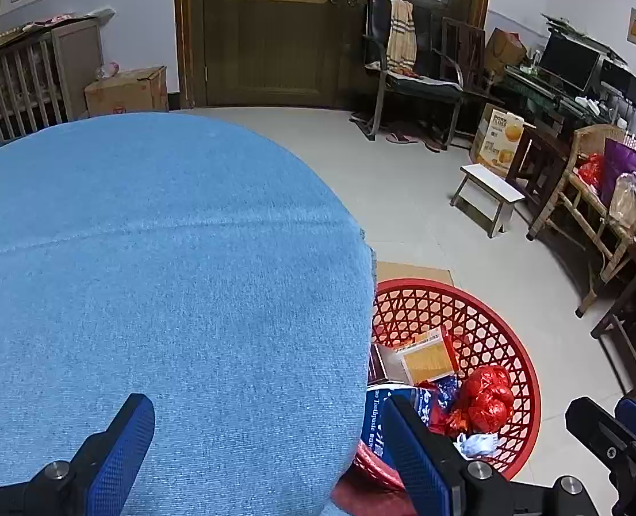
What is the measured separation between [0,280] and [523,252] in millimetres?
1822

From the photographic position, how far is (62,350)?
209 millimetres

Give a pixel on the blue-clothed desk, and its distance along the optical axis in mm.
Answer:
(105,268), 278 mm

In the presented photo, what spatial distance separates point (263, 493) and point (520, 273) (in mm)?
1529

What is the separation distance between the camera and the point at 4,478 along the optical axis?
125mm

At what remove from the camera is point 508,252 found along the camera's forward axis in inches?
58.09

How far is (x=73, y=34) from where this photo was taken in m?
1.40

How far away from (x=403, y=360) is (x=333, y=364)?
16.9 cm

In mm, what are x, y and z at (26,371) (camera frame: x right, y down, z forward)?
(-217, 80, 188)

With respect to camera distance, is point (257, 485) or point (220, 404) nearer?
point (257, 485)

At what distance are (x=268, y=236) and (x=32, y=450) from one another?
0.893ft

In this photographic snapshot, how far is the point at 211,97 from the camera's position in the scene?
236.4 cm

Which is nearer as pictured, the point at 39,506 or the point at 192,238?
the point at 39,506

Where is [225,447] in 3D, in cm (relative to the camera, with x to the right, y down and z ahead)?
(-5.3, 11.2, 18.3)

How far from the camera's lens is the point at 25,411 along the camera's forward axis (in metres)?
0.17

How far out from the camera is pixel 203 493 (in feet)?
0.52

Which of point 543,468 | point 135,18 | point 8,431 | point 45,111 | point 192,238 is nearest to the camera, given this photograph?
point 8,431

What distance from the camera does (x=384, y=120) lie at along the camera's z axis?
8.135 feet
